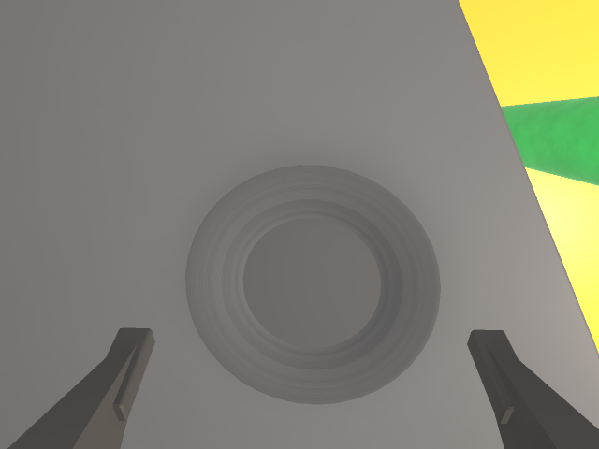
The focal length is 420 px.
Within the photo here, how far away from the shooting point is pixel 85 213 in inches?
12.56

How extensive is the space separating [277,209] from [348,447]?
20.6cm

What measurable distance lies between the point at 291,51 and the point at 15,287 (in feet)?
0.932

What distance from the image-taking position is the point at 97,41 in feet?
0.946

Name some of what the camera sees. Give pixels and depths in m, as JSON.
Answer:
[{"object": "plate", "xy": [313, 284], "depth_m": 0.309}]

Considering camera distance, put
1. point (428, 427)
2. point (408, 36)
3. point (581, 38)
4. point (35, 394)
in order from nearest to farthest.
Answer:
1. point (408, 36)
2. point (428, 427)
3. point (35, 394)
4. point (581, 38)

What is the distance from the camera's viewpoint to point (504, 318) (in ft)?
1.000

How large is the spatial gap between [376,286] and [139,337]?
0.206m

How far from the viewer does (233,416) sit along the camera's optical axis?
34.8 cm

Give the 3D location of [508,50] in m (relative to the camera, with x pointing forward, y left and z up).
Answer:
(0.844, -0.417, 0.348)

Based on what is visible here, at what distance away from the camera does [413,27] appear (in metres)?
0.266

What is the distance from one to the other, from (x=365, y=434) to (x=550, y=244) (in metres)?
0.201

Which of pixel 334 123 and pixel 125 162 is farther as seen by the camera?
pixel 125 162

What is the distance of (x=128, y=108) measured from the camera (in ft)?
0.974

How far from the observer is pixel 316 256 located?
0.997ft

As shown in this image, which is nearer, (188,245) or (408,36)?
(408,36)

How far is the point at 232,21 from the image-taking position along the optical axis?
0.277m

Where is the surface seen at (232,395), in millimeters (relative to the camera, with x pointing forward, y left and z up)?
(343, 54, -138)
